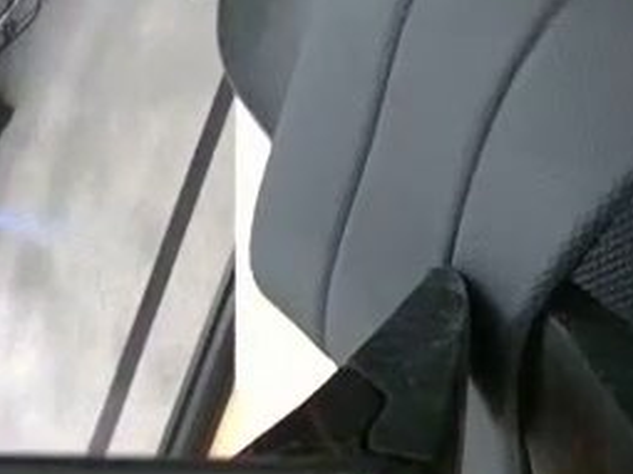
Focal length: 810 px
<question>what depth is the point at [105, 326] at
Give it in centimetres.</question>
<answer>around 211.7 cm</answer>
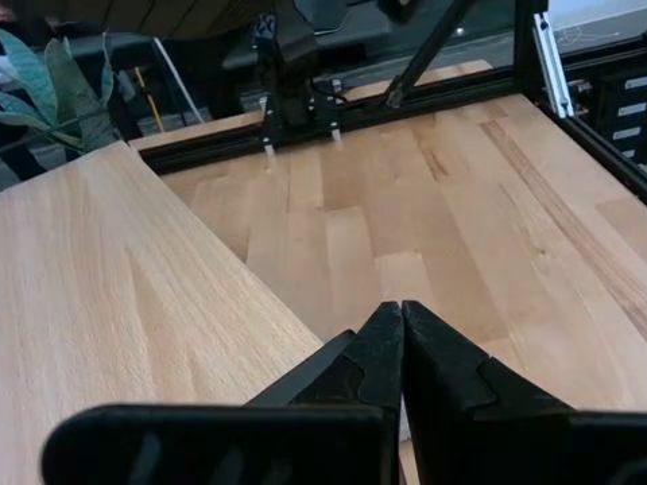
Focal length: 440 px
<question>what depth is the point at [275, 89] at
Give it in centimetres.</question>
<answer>around 66.0 cm</answer>
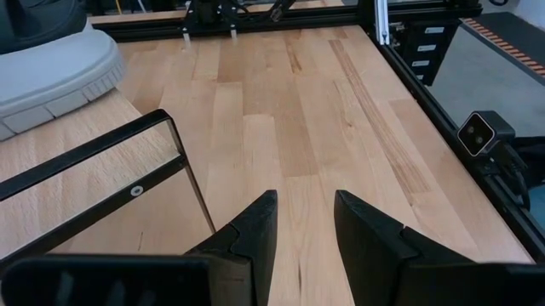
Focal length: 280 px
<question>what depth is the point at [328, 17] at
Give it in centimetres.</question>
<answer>around 65.1 cm</answer>
